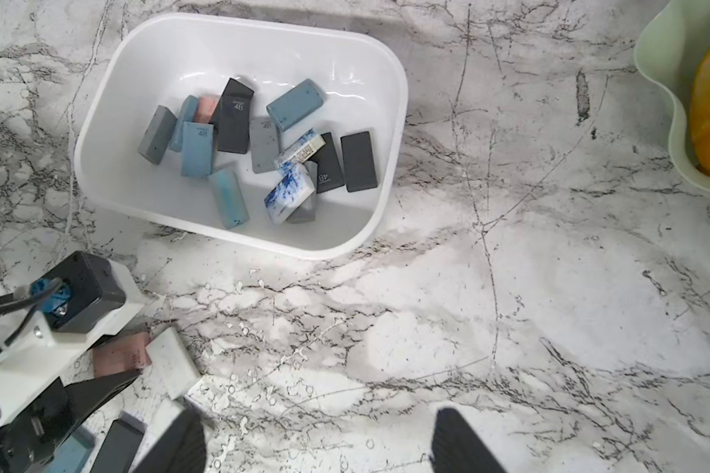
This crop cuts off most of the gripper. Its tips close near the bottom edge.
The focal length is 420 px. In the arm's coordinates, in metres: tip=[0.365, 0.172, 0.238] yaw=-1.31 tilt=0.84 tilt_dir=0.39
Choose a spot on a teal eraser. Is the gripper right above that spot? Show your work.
Teal eraser: at (300, 100)
Going straight down, the gripper lands at: (369, 395)
Offset right in the picture ≈ -0.051 m
Offset up in the picture ≈ 0.222 m
Picture right, in the arm's axes = (cos(yaw), sin(yaw)) = (cos(-1.31), sin(-1.31)) = (0.258, -0.966)
Picture up, in the arm's axes = (-sin(yaw), cos(yaw)) = (0.966, 0.258)
Move = offset right · picture right + offset up · picture up = -0.051 · (0.258, -0.966) + 0.222 · (0.966, 0.258) = (0.201, 0.107) m
Target = tip + move = (0.365, 0.172) + (0.201, 0.107) = (0.566, 0.279) m
Length of the move = √(0.201² + 0.107²) = 0.228 m
Lined up (within 0.02 m)? 0.228 ≥ 0.02, so no
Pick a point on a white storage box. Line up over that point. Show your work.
White storage box: at (180, 57)
Going straight down, the gripper lands at: (369, 395)
Offset right in the picture ≈ -0.163 m
Offset up in the picture ≈ 0.267 m
Picture right, in the arm's axes = (cos(yaw), sin(yaw)) = (cos(-1.31), sin(-1.31)) = (0.258, -0.966)
Picture up, in the arm's axes = (-sin(yaw), cos(yaw)) = (0.966, 0.258)
Move = offset right · picture right + offset up · picture up = -0.163 · (0.258, -0.966) + 0.267 · (0.966, 0.258) = (0.216, 0.226) m
Target = tip + move = (0.365, 0.172) + (0.216, 0.226) = (0.581, 0.398) m
Length of the move = √(0.216² + 0.226²) = 0.313 m
Already lined up (within 0.02 m)? 0.313 ≥ 0.02, so no
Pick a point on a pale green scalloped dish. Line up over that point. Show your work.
Pale green scalloped dish: at (666, 51)
Going straight down, the gripper lands at: (369, 395)
Offset right in the picture ≈ 0.222 m
Offset up in the picture ≈ 0.215 m
Picture right, in the arm's axes = (cos(yaw), sin(yaw)) = (cos(-1.31), sin(-1.31)) = (0.258, -0.966)
Picture up, in the arm's axes = (-sin(yaw), cos(yaw)) = (0.966, 0.258)
Move = offset right · picture right + offset up · picture up = 0.222 · (0.258, -0.966) + 0.215 · (0.966, 0.258) = (0.265, -0.159) m
Target = tip + move = (0.365, 0.172) + (0.265, -0.159) = (0.630, 0.013) m
Length of the move = √(0.265² + (-0.159)²) = 0.309 m
Already lined up (within 0.02 m)? 0.309 ≥ 0.02, so no
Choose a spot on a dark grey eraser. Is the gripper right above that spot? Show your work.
Dark grey eraser: at (159, 131)
Going straight down, the gripper lands at: (369, 395)
Offset right in the picture ≈ -0.178 m
Offset up in the picture ≈ 0.201 m
Picture right, in the arm's axes = (cos(yaw), sin(yaw)) = (cos(-1.31), sin(-1.31)) = (0.258, -0.966)
Picture up, in the arm's axes = (-sin(yaw), cos(yaw)) = (0.966, 0.258)
Move = offset right · picture right + offset up · picture up = -0.178 · (0.258, -0.966) + 0.201 · (0.966, 0.258) = (0.148, 0.224) m
Target = tip + move = (0.365, 0.172) + (0.148, 0.224) = (0.513, 0.396) m
Length of the move = √(0.148² + 0.224²) = 0.268 m
Lined up (within 0.02 m)? 0.268 ≥ 0.02, so no
